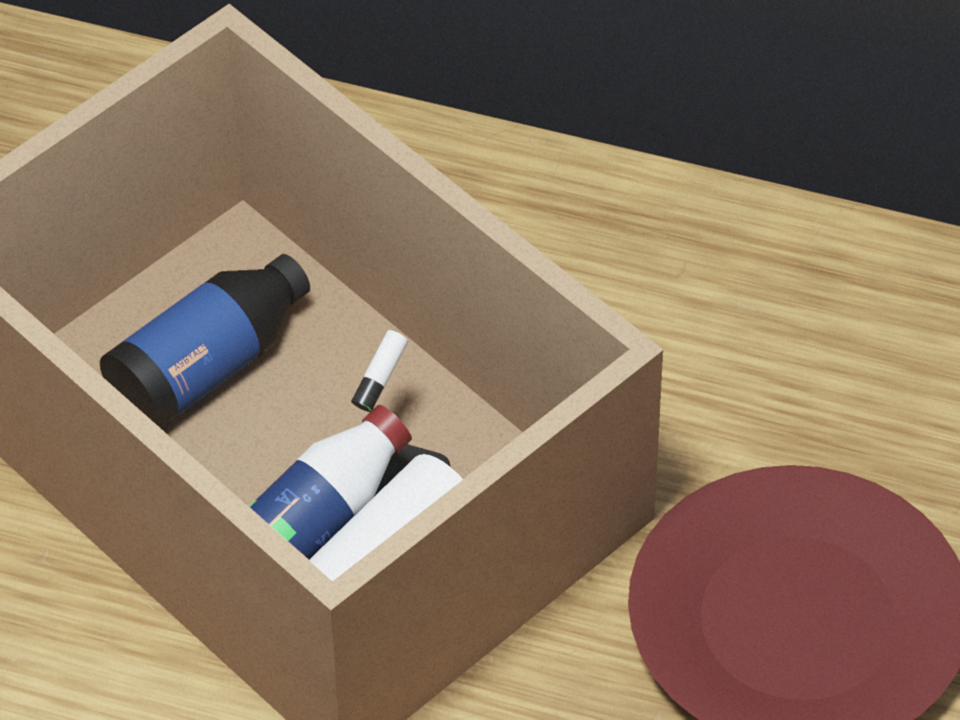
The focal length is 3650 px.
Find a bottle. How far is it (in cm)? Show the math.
Position in the image: (204, 338)
Edge pixels: (184, 297), (237, 371)
Apparent size = sqrt((237 - 184)^2 + (371 - 297)^2) = 91 px
Actual size ≈ 5.7 cm
Depth = focal length * actual size / apparent size = 3650 * 5.7 / 91 = 228.6 cm
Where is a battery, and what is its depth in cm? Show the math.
Position in the image: (379, 371)
Edge pixels: (360, 408), (399, 333)
Apparent size = sqrt((399 - 360)^2 + (408 - 333)^2) = 85 px
Actual size ≈ 5.3 cm
Depth = focal length * actual size / apparent size = 3650 * 5.3 / 85 = 227.6 cm
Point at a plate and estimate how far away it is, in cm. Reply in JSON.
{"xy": [797, 600], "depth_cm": 220.1}
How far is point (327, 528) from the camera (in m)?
2.18
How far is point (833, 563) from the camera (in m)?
2.22
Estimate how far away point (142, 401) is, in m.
2.26
